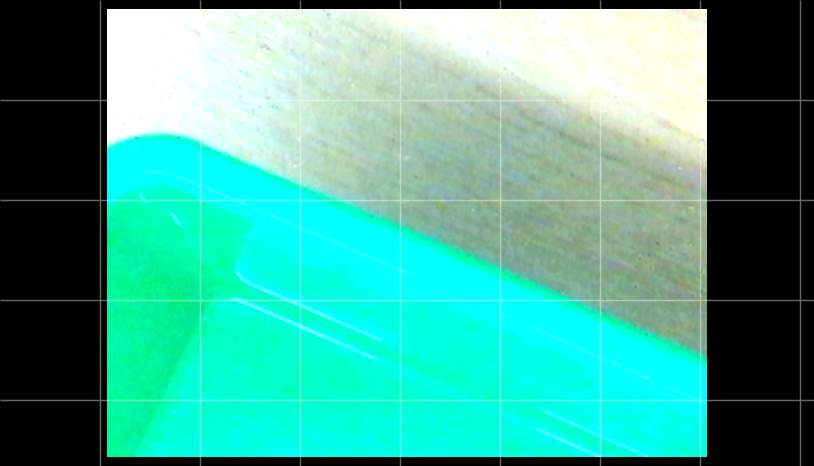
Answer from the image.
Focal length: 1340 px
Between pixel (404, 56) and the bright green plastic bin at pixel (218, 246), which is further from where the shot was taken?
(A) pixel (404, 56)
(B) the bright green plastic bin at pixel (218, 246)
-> (A) pixel (404, 56)
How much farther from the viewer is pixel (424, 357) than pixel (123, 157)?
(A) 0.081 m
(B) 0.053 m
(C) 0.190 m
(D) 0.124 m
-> (D) 0.124 m
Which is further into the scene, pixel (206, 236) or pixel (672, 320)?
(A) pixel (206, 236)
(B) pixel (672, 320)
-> (B) pixel (672, 320)
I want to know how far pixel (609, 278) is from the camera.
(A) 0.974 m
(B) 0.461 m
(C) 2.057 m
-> (B) 0.461 m
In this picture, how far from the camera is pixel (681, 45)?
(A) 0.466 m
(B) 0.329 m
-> (A) 0.466 m
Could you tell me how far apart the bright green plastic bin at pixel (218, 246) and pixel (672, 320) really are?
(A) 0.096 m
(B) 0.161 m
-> (B) 0.161 m
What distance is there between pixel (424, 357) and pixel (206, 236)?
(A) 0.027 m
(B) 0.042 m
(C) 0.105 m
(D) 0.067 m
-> (C) 0.105 m
